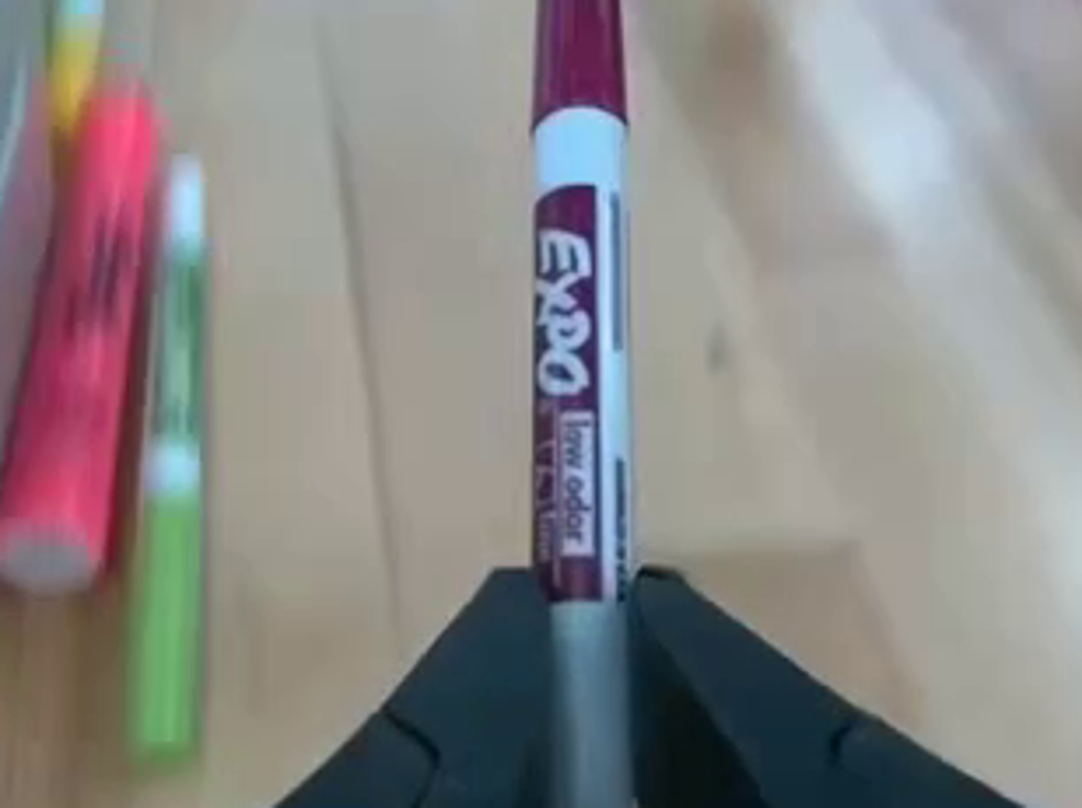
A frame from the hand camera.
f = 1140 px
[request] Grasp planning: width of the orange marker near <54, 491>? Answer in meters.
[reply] approx. 0.019 metres
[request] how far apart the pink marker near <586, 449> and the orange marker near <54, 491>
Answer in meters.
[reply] approx. 0.119 metres
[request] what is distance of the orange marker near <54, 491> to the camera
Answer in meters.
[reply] approx. 0.189 metres
